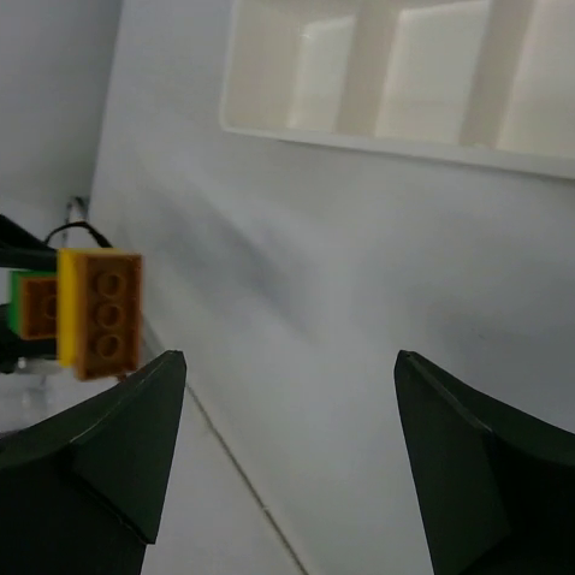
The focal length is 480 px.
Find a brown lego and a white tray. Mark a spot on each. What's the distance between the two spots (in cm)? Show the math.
Brown lego: at (110, 277), depth ≈ 23.1 cm
White tray: at (556, 87), depth ≈ 22.3 cm
Offset in the image plane ≈ 23.3 cm
Depth offset = 23.1 - 22.3 = 0.8 cm
Distance = sqrt(offset in the image plane^2 + depth offset^2) = sqrt(23.3^2 + 0.8^2) = 23.3 cm
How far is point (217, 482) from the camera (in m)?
0.465
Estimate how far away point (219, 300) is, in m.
0.462
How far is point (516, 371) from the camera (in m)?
0.244
